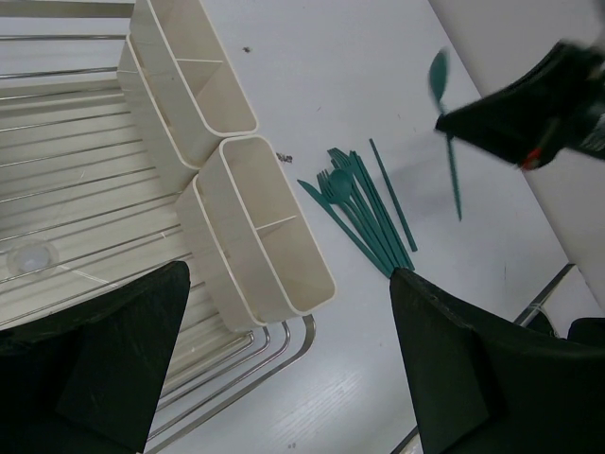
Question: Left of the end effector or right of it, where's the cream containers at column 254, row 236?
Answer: left

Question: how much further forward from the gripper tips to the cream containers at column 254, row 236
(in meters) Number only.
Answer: 0.064

